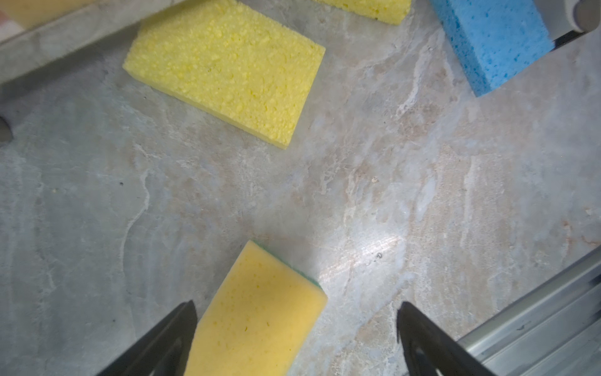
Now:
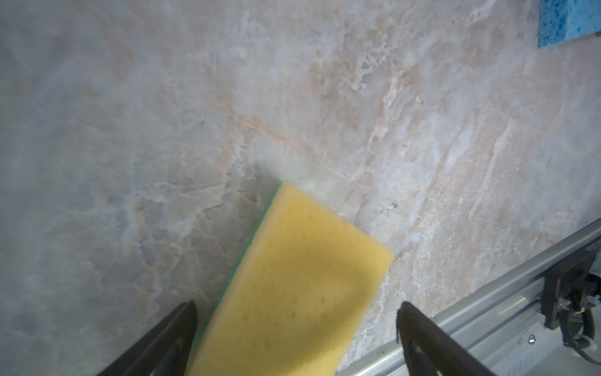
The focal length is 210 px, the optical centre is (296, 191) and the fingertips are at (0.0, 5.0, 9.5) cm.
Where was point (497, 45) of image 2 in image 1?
[432, 116]
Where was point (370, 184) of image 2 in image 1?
[354, 247]
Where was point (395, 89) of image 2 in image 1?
[353, 181]
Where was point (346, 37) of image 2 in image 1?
[309, 169]
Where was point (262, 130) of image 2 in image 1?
[272, 238]
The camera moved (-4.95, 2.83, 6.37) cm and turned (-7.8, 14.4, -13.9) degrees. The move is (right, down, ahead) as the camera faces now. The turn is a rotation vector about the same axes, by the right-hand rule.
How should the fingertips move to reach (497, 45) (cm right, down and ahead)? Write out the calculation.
Same point in image 1: (432, 116)
Lens distortion: small
Corrected for the turn = (432, 116) rotated by (7.8, -14.4, 13.9) degrees = (386, 121)
Shift in x = 386 - 497 = -111 px
Pixels from centre = 386 - 296 = 90 px
Depth = (focal length · move right - pixels from centre · move ahead) / shift = (210 · (-4.95) - 90 · 6.37) / (-111) = (-1039.5 - 573.3) / (-111) = -1612.8 / (-111) = 14.5 cm
Right of the camera ≈ 13.9 cm
Down from the camera ≈ -9.4 cm
From the fingertips = (right, down, depth) - fingertips = (13.9, -9.4, 14.5) - (0.0, 5.0, 9.5) = (13.9, -14.4, 5.0) cm
Between the fingers? no
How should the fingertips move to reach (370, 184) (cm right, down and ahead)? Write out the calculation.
Same point in image 1: (354, 247)
Lens distortion: small
Corrected for the turn = (354, 247) rotated by (7.8, -14.4, 13.9) degrees = (289, 222)
Shift in x = 289 - 370 = -81 px
Pixels from centre = 289 - 296 = -7 px
Depth = (focal length · move right - pixels from centre · move ahead) / shift = (210 · (-4.95) - (-7) · 6.37) / (-81) = (-1039.5 - (-44.59)) / (-81) = -994.91 / (-81) = 12.3 cm
Right of the camera = (x - centre x) · depth / focal length = (370 - 296) · 12.3 / 210 = 4.3 cm
Down from the camera = (y - centre y) · depth / focal length = (184 - 191) · 12.3 / 210 = -0.4 cm
From the fingertips = (right, down, depth) - fingertips = (4.3, -0.4, 12.3) - (0.0, 5.0, 9.5) = (4.3, -5.4, 2.8) cm
Between the fingers? no
